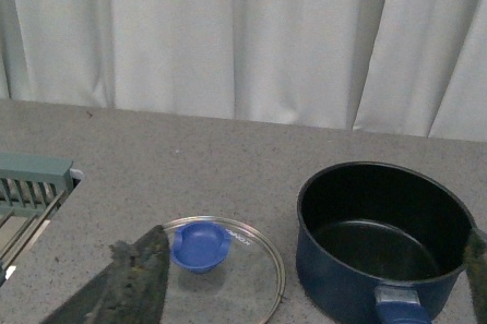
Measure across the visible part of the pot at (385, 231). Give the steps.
True size ≈ 13.2 cm
Opposite edges: (301, 282), (448, 293)
Apparent size = sqrt((448 - 301)^2 + (293 - 282)^2) = 147 px
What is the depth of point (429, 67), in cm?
65.7
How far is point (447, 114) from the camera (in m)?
0.686
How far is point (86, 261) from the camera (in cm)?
45.2
